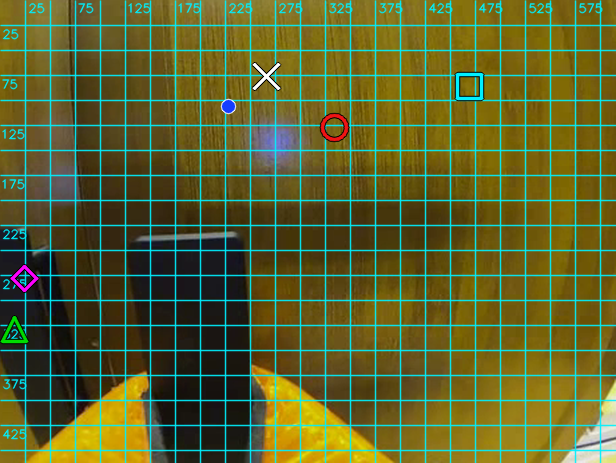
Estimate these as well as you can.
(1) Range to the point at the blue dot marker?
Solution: Roughly 14.9 centimeters.
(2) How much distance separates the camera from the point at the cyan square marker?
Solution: 15.5 centimeters, roughly.
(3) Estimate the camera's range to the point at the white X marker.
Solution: 14.7 centimeters or so.
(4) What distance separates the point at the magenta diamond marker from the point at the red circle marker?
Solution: 14.1 centimeters
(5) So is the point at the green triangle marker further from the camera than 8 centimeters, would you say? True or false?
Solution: True.
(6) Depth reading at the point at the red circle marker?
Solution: The point at the red circle marker sits about 15.5 centimeters away.
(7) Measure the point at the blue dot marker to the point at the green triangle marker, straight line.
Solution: Around 14.3 centimeters.
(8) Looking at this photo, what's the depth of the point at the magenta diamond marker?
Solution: Approximately 14.6 centimeters.
